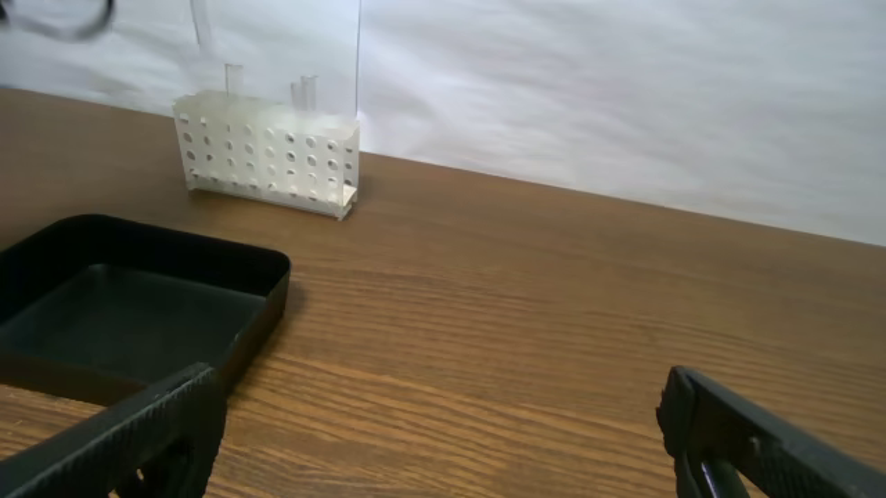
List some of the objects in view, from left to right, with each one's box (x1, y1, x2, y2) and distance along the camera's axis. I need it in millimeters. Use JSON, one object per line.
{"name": "black rectangular tray", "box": [0, 214, 289, 405], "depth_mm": 333}
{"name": "white test tube rack", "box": [173, 65, 360, 220], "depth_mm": 460}

